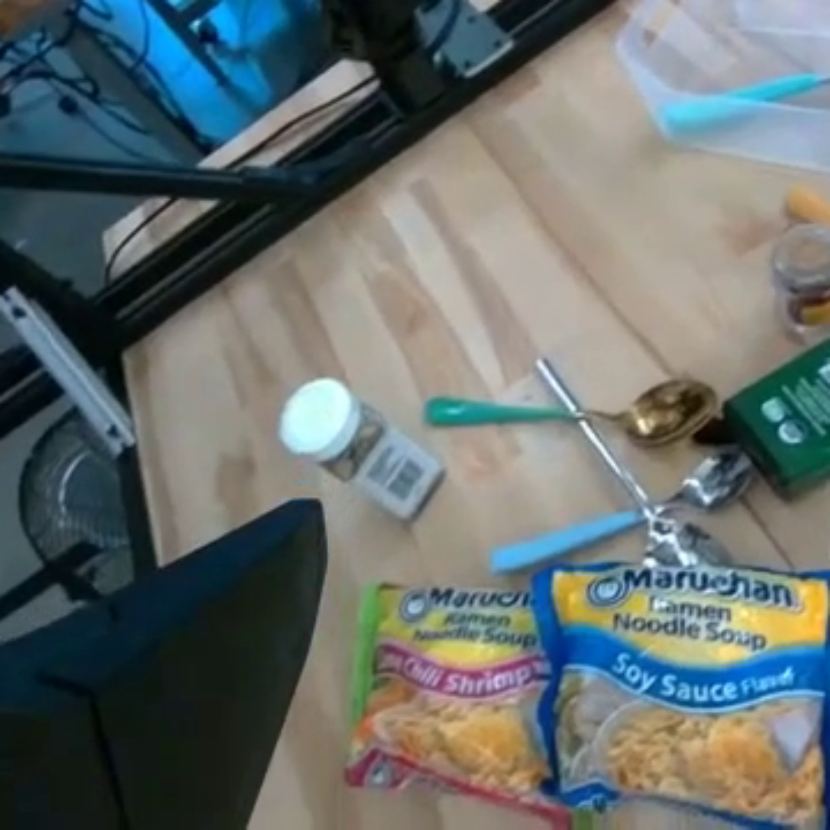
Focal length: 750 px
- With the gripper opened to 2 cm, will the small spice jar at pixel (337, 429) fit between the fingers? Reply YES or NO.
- NO
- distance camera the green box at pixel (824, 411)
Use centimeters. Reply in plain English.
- The camera is separated from the green box at pixel (824, 411) by 37.9 cm.
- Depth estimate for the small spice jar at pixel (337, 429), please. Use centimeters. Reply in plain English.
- The distance between the lens and the small spice jar at pixel (337, 429) is 39.7 cm.
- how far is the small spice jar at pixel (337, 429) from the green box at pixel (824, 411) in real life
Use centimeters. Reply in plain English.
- The real-world distance between the green box at pixel (824, 411) and the small spice jar at pixel (337, 429) is approximately 25.1 cm.
